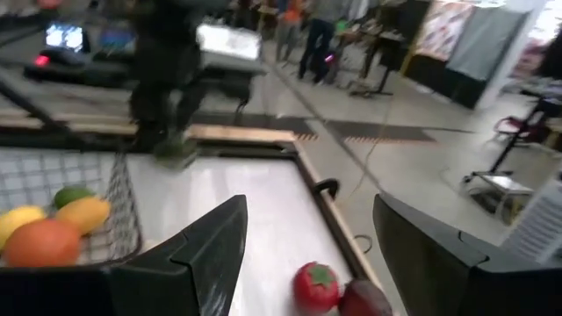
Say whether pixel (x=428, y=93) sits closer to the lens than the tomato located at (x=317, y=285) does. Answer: No
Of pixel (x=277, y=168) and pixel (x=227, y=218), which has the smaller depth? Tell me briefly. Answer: Pixel (x=227, y=218), by the look of it.
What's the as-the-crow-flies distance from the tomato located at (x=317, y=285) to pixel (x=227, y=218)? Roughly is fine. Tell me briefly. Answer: I'd say 35 cm.
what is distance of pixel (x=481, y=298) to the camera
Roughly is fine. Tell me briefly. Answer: I'd say 6 cm.
